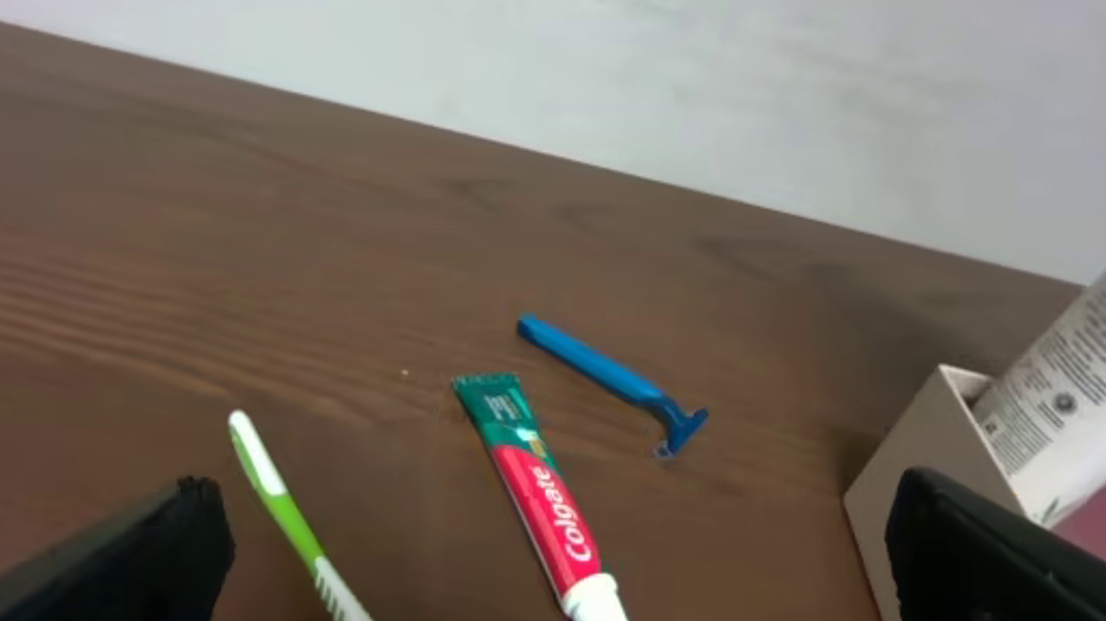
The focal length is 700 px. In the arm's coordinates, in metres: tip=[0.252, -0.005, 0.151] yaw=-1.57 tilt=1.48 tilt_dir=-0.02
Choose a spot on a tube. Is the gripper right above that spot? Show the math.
Tube: pixel (490, 392)
Where the gripper would land: below the picture
Error right in the picture ≈ 0.015 m
Error up in the picture ≈ 0.189 m
Picture right, in the arm's axes = (cos(yaw), sin(yaw)) = (cos(-1.57), sin(-1.57)) = (0.001, -1.000)
Picture up, in the arm's axes = (-sin(yaw), cos(yaw)) = (1.000, 0.001)
Move = error right × picture right + error up × picture up = 0.015 × (0.001, -1.000) + 0.189 × (1.000, 0.001) = (0.189, -0.015) m
Target = tip + move = (0.252, -0.005) + (0.189, -0.015) = (0.441, -0.020) m
Distance to move = √(0.189² + (-0.015)²) = 0.190 m
Lined up (within 0.02 m)? 0.190 ≥ 0.02, so no
